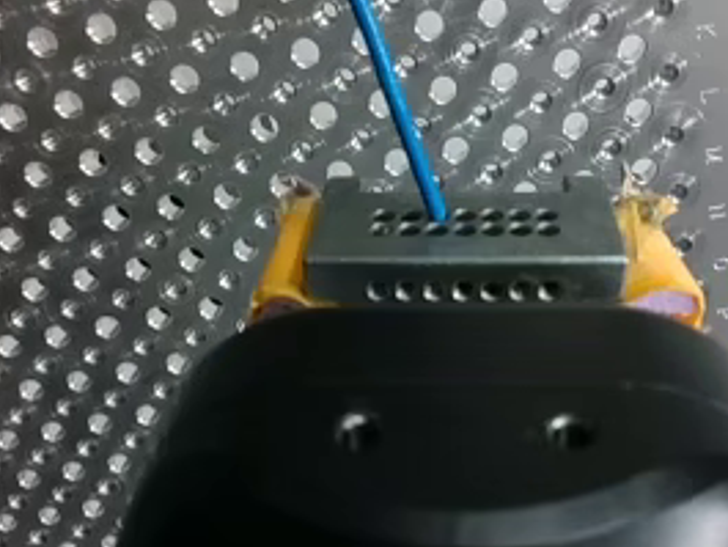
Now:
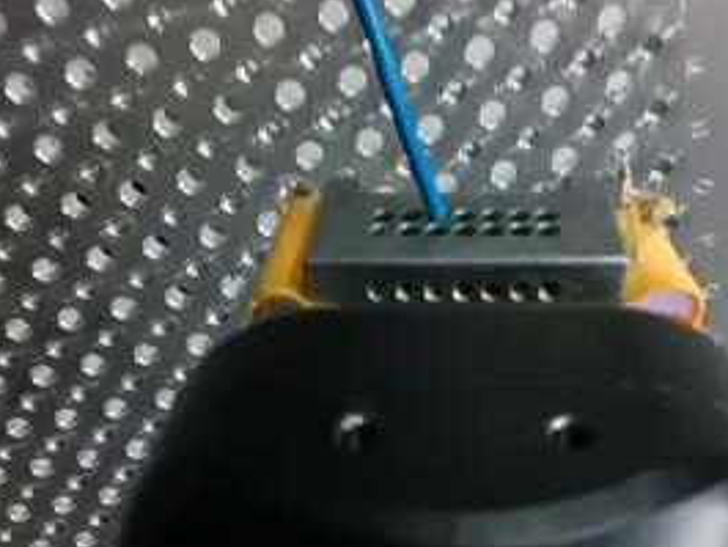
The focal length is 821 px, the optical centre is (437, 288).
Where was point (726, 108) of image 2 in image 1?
out of view
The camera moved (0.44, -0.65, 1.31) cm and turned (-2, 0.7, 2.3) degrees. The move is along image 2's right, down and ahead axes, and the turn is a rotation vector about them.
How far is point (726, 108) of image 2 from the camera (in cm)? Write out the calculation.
Match in image 1: out of view, so can't triangulate
Depth ≈ 26.0 cm
